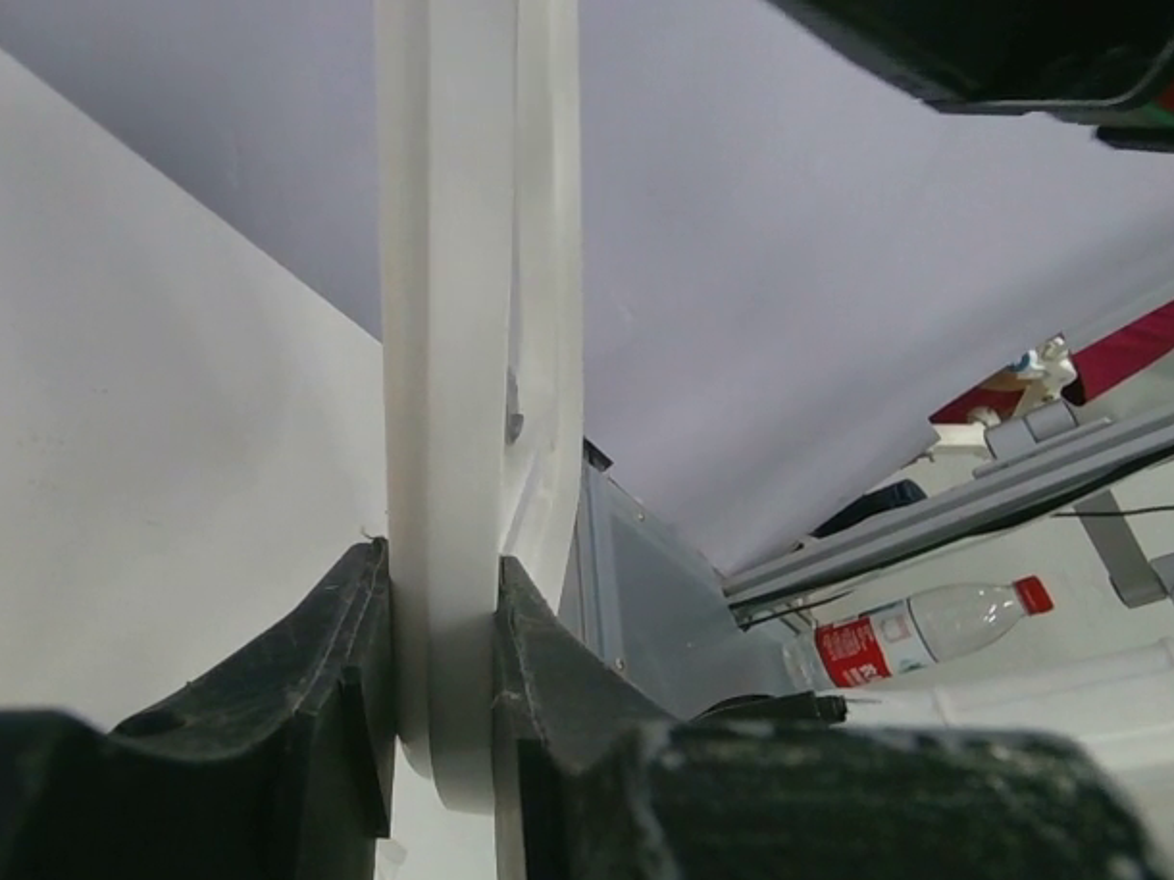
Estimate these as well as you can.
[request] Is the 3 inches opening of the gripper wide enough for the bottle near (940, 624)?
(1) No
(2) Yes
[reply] 2
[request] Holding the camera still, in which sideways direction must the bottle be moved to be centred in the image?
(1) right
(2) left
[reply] 2
